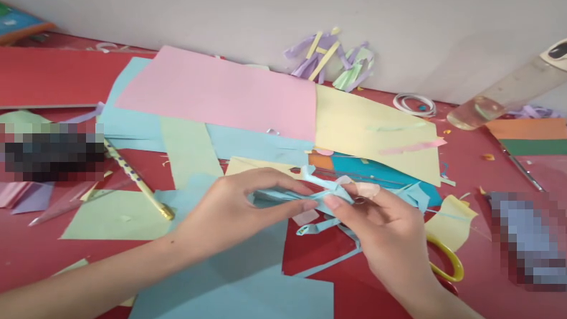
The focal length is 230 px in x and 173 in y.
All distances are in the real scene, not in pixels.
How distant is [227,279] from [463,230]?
32.0 cm

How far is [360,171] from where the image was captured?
34.9 cm

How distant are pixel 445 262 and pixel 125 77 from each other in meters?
0.561

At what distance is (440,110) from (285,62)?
0.382 metres

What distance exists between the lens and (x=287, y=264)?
0.242 m

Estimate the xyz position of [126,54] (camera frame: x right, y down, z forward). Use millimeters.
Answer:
(-262, -233, 371)

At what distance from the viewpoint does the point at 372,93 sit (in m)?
0.509

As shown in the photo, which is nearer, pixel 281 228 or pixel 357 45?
pixel 281 228

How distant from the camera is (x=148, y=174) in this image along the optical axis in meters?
0.274

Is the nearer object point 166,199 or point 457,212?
point 166,199

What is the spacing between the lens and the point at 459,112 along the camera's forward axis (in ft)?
1.617

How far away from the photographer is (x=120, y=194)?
0.252 m

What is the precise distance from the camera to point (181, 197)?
0.867 feet

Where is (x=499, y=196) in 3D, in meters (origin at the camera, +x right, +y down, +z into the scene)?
(0.341, 0.078, 0.359)

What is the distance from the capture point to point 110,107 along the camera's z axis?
31.0cm

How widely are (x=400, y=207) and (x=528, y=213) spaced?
0.318 m

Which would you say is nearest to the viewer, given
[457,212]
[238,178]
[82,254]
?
[238,178]

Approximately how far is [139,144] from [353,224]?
286 millimetres

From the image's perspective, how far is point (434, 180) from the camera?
375 mm

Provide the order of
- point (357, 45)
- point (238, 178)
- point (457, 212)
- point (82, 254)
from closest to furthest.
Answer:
1. point (238, 178)
2. point (82, 254)
3. point (457, 212)
4. point (357, 45)

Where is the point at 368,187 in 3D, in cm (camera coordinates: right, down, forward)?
(7.8, 3.5, 20.7)

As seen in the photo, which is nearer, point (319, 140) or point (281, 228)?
point (281, 228)

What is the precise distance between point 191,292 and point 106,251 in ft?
0.325
